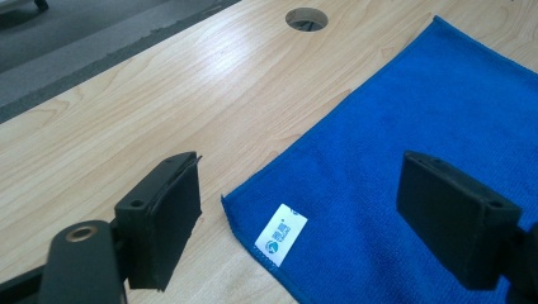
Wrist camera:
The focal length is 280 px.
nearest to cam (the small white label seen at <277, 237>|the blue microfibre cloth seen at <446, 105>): the small white label
